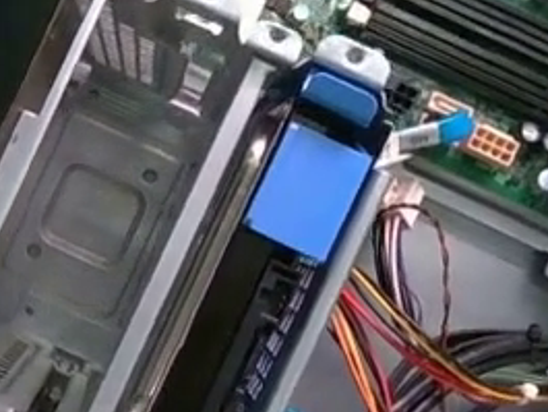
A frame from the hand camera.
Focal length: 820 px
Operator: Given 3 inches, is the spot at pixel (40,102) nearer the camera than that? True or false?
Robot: false
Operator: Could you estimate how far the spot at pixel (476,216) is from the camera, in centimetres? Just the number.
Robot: 35.1
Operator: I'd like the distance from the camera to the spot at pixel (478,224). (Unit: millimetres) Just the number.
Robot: 351
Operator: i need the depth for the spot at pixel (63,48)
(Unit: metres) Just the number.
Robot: 0.170
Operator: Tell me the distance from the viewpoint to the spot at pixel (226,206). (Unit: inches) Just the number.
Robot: 7.7
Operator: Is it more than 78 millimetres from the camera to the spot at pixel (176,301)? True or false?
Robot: true
